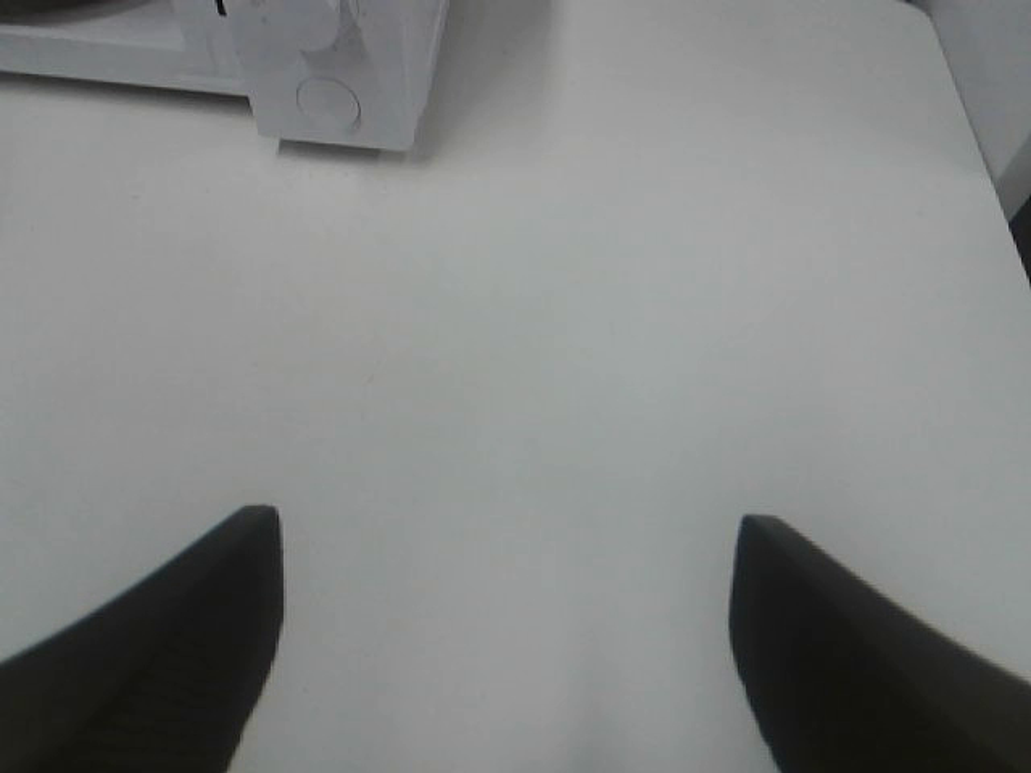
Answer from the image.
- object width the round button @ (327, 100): 30 mm
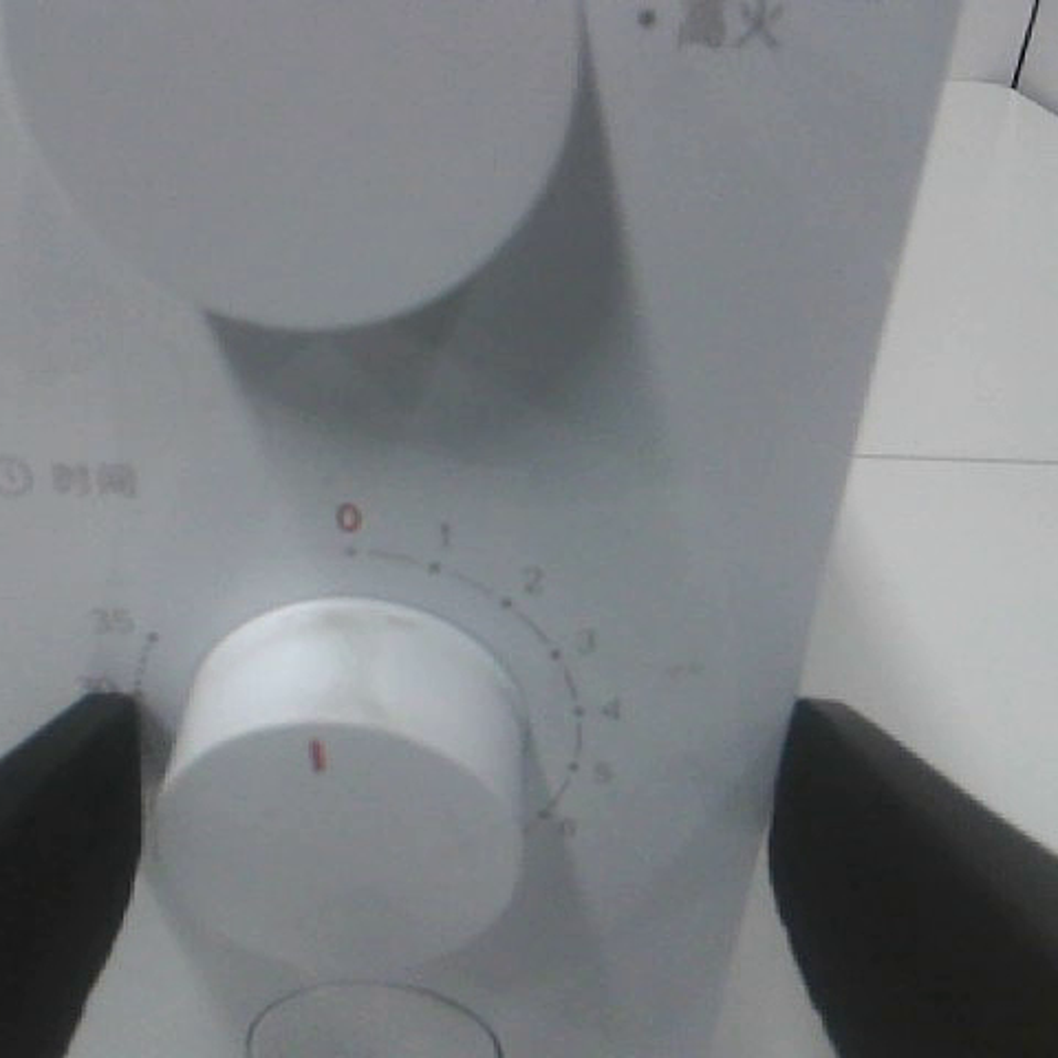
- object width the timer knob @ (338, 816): 34 mm
